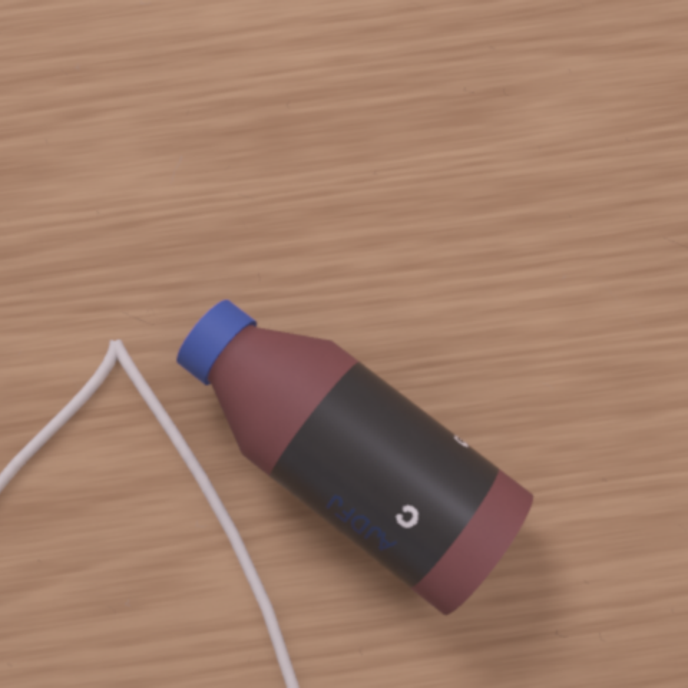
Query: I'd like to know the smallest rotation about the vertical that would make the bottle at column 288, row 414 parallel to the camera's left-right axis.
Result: 38 deg
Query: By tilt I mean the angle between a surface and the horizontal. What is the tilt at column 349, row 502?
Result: 36 deg
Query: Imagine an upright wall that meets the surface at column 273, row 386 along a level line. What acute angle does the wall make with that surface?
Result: 64 deg
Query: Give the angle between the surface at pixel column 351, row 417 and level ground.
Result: 17 deg
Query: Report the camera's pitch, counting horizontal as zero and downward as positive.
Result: 81 deg
